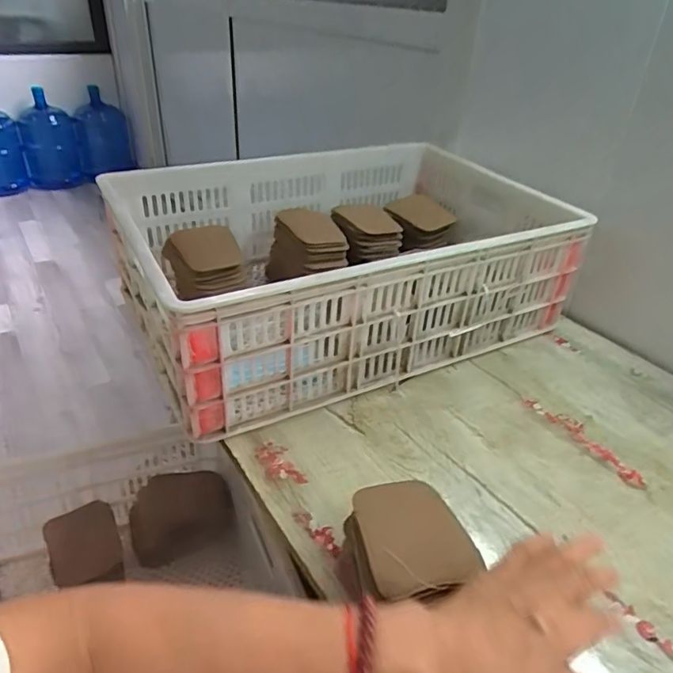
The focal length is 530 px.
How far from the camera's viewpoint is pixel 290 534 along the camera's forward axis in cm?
51.5

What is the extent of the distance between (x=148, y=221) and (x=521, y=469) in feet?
2.176

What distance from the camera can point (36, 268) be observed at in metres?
2.433

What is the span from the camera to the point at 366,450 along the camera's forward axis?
24.00 inches

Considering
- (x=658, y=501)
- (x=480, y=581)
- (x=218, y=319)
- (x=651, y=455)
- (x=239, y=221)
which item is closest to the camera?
(x=480, y=581)

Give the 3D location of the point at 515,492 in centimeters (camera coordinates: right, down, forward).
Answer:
(19.3, 16.8, 57.5)

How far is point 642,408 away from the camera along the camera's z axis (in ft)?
2.341

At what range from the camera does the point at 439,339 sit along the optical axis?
733 mm

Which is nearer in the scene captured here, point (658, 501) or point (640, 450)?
point (658, 501)

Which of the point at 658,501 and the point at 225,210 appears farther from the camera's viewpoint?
the point at 225,210

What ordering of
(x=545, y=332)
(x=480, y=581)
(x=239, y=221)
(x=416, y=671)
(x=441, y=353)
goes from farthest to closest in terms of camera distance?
(x=239, y=221) → (x=545, y=332) → (x=441, y=353) → (x=480, y=581) → (x=416, y=671)

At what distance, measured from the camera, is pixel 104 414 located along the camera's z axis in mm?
1553

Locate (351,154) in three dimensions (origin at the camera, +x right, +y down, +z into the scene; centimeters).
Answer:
(2.9, -34.2, 100.1)

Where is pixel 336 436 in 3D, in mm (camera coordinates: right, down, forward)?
(0, 118, 626)

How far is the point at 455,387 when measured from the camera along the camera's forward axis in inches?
28.58

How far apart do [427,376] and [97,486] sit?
0.542 meters

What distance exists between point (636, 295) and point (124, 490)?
36.00 inches

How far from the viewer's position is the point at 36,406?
154.6 centimetres

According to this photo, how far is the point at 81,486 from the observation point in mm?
815

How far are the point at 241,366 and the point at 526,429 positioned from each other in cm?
36.0

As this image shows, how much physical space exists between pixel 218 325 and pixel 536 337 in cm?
53.6

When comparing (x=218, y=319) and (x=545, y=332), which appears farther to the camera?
(x=545, y=332)

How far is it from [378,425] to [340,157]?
1.812 feet
